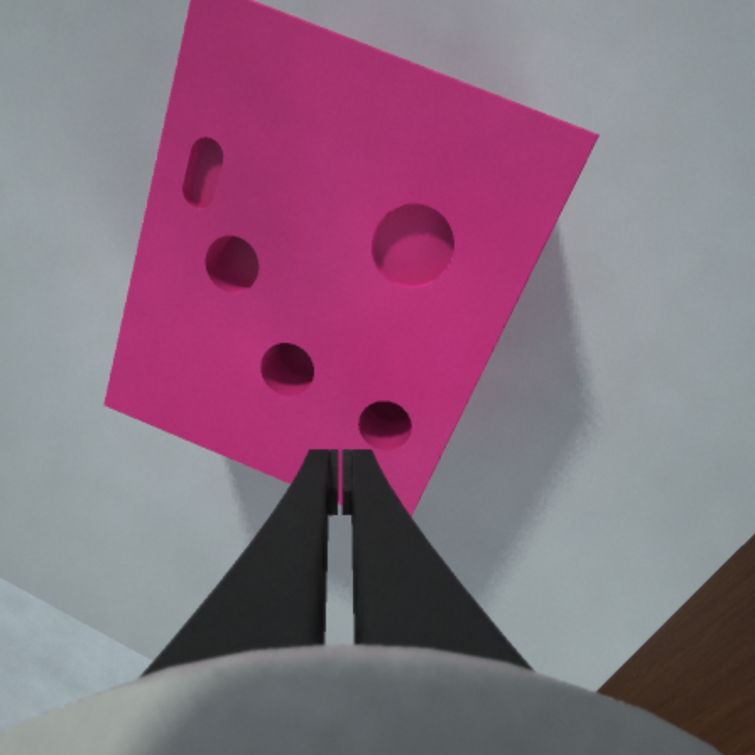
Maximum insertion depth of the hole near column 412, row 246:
0.005m
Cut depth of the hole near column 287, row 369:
0.017m
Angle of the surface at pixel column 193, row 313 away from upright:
90 deg
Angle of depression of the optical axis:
71 deg
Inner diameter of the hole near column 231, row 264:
0.015m
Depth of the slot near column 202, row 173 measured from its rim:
0.004m
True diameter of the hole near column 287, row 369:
0.015m
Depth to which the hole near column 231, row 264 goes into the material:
0.010m
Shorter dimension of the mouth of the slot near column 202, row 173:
0.008m
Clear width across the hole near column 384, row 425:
0.015m
